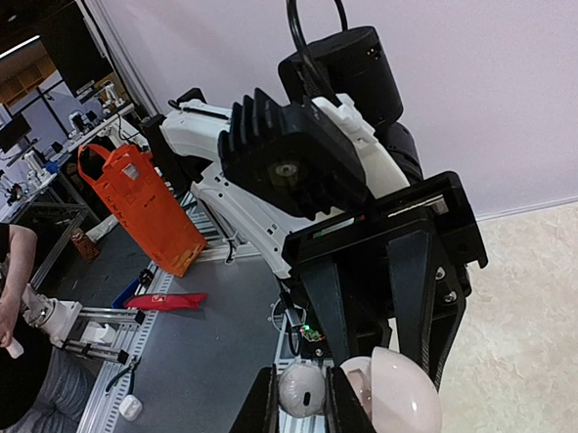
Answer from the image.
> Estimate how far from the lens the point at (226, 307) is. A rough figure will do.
0.68m
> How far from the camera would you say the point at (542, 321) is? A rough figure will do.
0.40m
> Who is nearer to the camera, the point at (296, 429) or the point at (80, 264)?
the point at (296, 429)
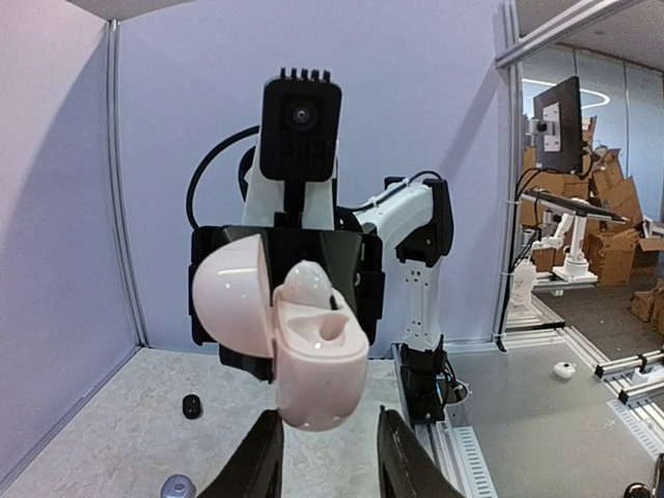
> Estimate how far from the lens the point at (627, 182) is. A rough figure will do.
3.08m
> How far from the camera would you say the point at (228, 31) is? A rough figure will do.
0.74m
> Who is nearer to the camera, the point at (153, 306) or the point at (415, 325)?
the point at (415, 325)
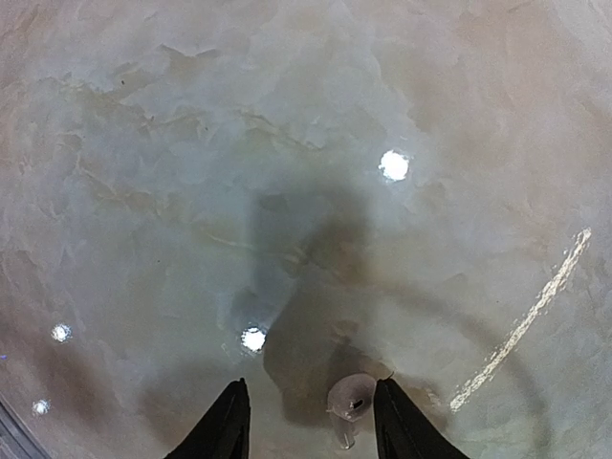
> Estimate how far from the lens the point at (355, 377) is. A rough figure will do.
0.10m
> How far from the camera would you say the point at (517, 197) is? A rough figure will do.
0.09m
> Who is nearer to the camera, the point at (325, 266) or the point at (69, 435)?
the point at (325, 266)
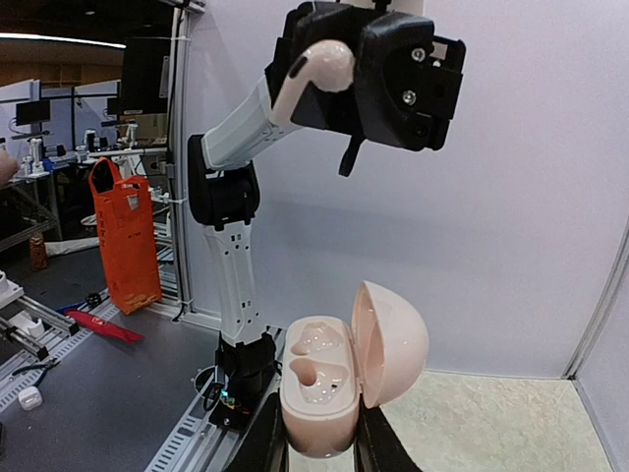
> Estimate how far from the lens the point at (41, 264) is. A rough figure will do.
2.30m
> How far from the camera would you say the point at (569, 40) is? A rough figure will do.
0.43m
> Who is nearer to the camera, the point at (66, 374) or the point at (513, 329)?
the point at (66, 374)
